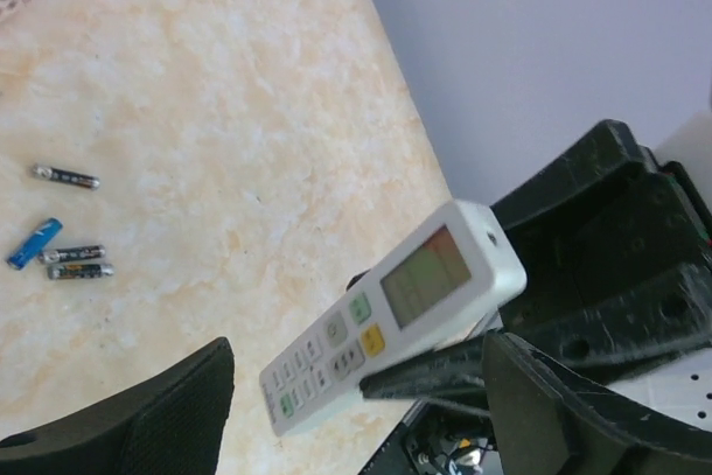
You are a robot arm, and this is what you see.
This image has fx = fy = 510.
How far does the white remote control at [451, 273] sit from the gripper fingertips?
[A] 0.08 meters
[B] 0.02 meters
[C] 0.04 meters
[C] 0.04 meters
If I wanted my jaws lined up with the dark battery at [93, 251], how far would I slide sideways?
[A] right by 0.20 meters
[B] left by 0.20 meters
[B] left by 0.20 meters
Advance the TCP 0.07 meters along its approach direction: would it remain short of the dark battery at [93, 251]?
[A] Yes
[B] No
[A] Yes
how far is the blue battery at [49, 228] away from the gripper tips
[A] 0.51 meters
[B] 0.30 meters
[C] 0.87 meters
[B] 0.30 meters
